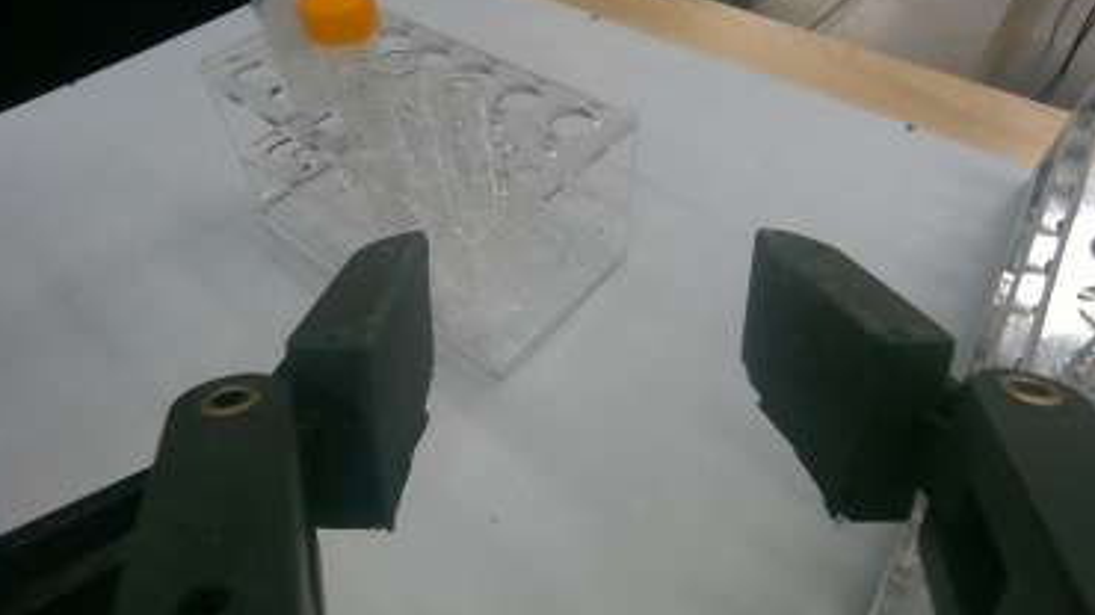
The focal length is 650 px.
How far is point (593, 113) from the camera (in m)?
0.224
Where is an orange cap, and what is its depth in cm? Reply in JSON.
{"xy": [338, 4], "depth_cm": 17.5}
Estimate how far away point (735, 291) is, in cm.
26.2
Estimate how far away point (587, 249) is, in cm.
26.8
